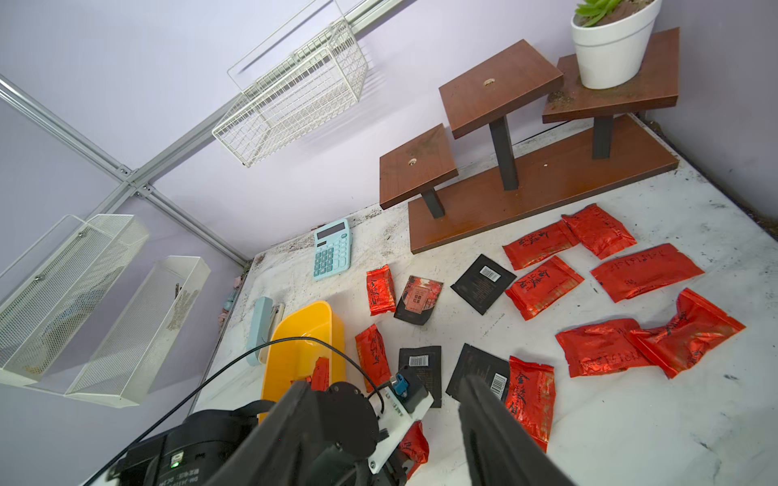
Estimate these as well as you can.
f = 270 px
Need depth of the red foil sachet located at (x=536, y=290) from the camera. Tell me briefly.
=> 42.8 centimetres or so.
Please tell me how long the red foil sachet located at (x=536, y=290) is. Tell me briefly.
=> 10.1 centimetres, roughly.
What's the depth to the barcode label located at (x=417, y=360)? Tell me briefly.
=> 47.1 centimetres or so.
Find the distance between the crinkled red tea bag located at (x=601, y=231) and the camera. Answer in a sentence.
=> It's about 42.3 centimetres away.
